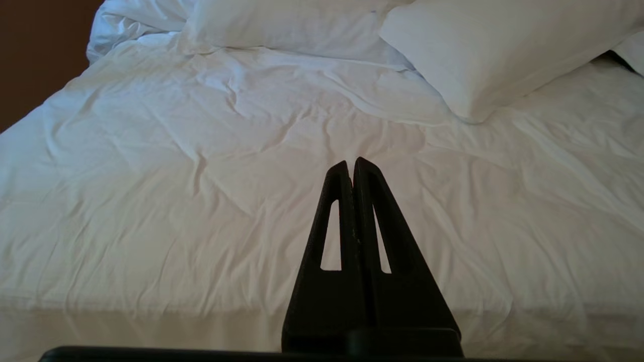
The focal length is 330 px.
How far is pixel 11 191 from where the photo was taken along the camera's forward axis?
0.60m

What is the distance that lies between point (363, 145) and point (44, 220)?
1.945 feet

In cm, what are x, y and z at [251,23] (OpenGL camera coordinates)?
(-22.4, 49.8, -100.9)

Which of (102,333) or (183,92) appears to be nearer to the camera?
(102,333)

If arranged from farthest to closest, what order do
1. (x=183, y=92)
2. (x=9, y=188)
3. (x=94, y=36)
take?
1. (x=94, y=36)
2. (x=183, y=92)
3. (x=9, y=188)

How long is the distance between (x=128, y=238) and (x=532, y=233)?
0.64m

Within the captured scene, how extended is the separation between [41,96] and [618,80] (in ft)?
8.00

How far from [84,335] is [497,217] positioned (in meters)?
0.67

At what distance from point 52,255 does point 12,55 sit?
172.3 centimetres

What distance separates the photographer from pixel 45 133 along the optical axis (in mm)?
733

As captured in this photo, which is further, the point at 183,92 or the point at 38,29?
the point at 38,29

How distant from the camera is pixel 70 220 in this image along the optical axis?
1.794 ft

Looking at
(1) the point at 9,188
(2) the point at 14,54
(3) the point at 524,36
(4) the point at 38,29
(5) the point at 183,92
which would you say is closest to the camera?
(1) the point at 9,188

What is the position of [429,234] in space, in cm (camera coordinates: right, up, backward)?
(16.6, -7.9, -50.8)

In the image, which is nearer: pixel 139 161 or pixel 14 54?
pixel 139 161

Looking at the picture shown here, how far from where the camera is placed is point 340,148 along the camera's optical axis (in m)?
0.67

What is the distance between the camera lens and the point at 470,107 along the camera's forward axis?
703 millimetres

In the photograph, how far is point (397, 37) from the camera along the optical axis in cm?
89.1

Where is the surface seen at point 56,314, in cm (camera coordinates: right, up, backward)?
(-40.6, -20.0, -48.9)

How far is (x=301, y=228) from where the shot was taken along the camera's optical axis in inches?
20.39

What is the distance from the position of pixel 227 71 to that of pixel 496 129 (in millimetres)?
734

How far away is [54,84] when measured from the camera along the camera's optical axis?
1.81m

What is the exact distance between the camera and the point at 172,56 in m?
1.03
